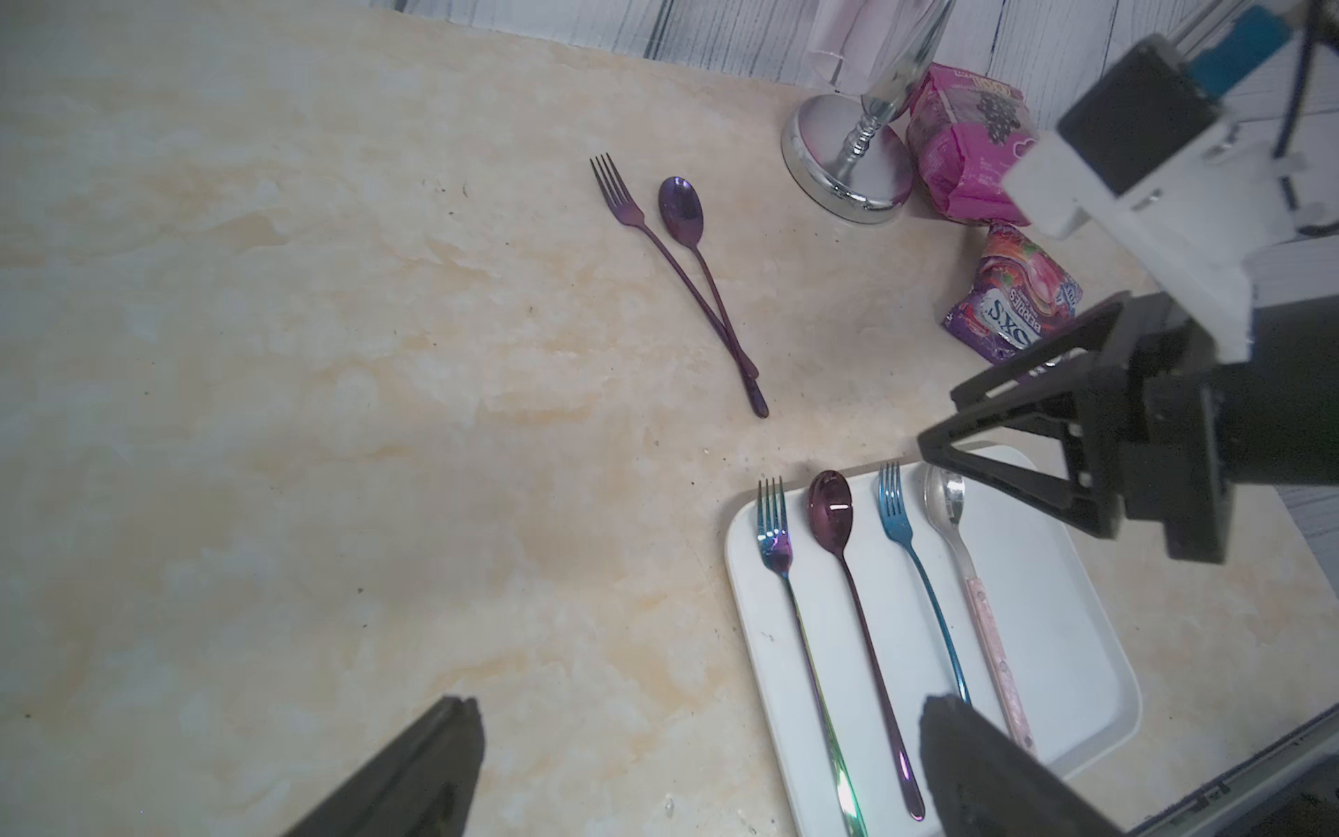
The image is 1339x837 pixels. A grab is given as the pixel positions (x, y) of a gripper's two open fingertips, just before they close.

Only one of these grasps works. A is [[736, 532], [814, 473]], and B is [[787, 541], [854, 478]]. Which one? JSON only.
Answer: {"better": "B", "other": "finger_hits_object"}

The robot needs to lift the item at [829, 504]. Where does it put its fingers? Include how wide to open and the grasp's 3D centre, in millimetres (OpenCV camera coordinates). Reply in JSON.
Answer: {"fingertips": [[785, 527], [863, 512]], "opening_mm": 67, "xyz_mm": [103, 58, 327]}

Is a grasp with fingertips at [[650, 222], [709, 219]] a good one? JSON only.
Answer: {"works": true}

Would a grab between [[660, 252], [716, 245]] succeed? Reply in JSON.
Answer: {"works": false, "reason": "slips"}

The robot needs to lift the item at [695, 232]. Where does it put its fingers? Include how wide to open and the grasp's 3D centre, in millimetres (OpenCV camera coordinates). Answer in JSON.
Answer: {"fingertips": [[633, 214], [721, 220]], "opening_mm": 77, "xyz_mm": [1, -164, 384]}

